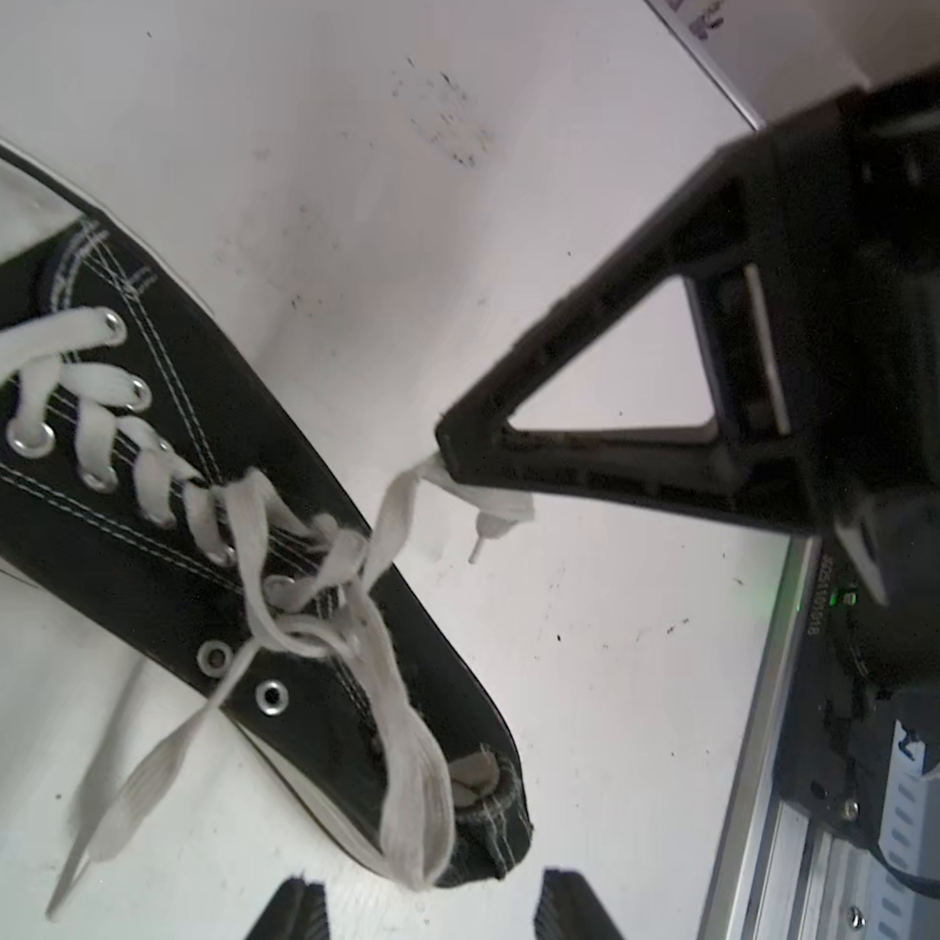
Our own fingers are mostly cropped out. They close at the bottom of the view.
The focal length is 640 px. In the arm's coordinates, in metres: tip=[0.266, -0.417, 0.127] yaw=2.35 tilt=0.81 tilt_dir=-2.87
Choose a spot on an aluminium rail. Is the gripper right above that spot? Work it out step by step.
Aluminium rail: pixel (760, 731)
Spot straight below the gripper: (266, 794)
Gap right in the image ≈ 0.230 m
Gap up in the image ≈ 0.010 m
Image right, in the arm's axes = (cos(yaw), sin(yaw)) = (cos(2.35), sin(2.35)) = (-0.703, 0.711)
Image up, in the arm's axes = (-sin(yaw), cos(yaw)) = (-0.711, -0.703)
Move = gap right * image right + gap up * image up = 0.230 * (-0.703, 0.711) + 0.010 * (-0.711, -0.703) = (-0.169, 0.157) m
Target = tip + move = (0.266, -0.417) + (-0.169, 0.157) = (0.097, -0.260) m
Distance to move = sqrt((-0.169)^2 + 0.157^2) = 0.231 m
Lined up (within 0.02 m)? 0.231 >= 0.02, so no
